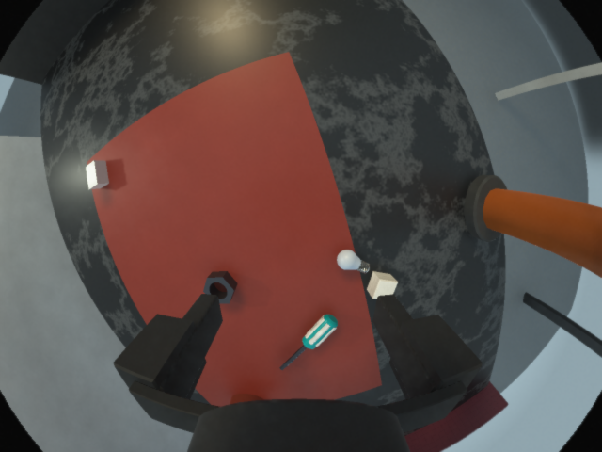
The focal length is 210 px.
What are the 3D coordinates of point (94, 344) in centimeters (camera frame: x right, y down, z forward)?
(-53.5, 30.6, 30.2)

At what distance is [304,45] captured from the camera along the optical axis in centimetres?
17.6

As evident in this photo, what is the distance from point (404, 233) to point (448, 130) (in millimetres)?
141

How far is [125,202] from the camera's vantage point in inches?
7.99

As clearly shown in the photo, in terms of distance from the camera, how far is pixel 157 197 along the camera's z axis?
0.204 meters

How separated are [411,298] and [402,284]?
0.093 feet

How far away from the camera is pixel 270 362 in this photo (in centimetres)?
25.2

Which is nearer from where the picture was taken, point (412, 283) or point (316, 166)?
point (316, 166)

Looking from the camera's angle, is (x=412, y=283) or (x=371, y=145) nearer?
(x=371, y=145)

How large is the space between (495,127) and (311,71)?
157.6 cm

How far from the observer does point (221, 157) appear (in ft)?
0.653

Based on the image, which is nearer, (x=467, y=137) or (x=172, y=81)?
(x=172, y=81)

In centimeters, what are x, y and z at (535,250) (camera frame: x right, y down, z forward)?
(220.5, 22.5, 111.0)

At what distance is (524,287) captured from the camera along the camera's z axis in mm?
1184

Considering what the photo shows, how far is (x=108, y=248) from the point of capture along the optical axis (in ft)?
0.702

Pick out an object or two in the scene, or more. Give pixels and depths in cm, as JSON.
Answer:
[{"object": "block", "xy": [381, 284], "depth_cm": 20.7}, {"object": "bulb", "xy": [352, 262], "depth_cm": 20.3}, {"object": "nut", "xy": [226, 281], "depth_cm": 20.8}, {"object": "screwdriver", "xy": [315, 336], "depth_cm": 22.0}]

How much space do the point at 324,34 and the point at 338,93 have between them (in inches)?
3.30

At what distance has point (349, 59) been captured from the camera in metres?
0.181
